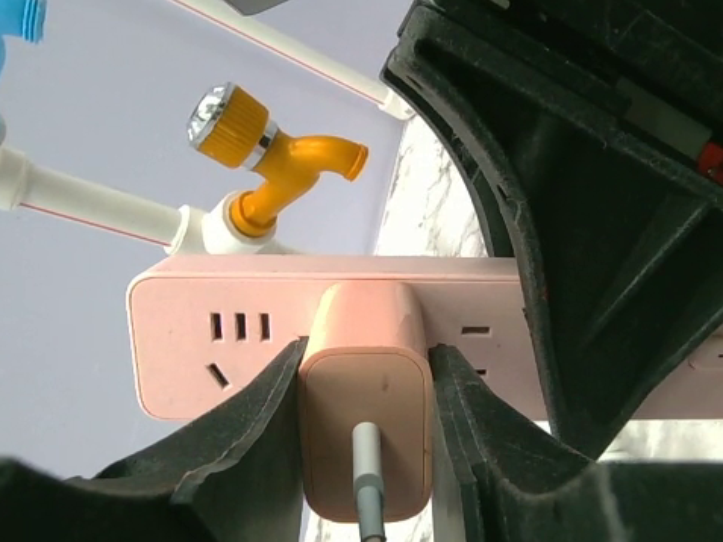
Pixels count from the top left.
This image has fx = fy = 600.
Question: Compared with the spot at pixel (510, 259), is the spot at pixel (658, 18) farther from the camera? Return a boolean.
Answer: false

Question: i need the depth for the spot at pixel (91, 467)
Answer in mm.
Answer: 639

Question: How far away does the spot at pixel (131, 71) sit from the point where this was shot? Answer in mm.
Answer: 660

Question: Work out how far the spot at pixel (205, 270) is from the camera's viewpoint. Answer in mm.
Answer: 160

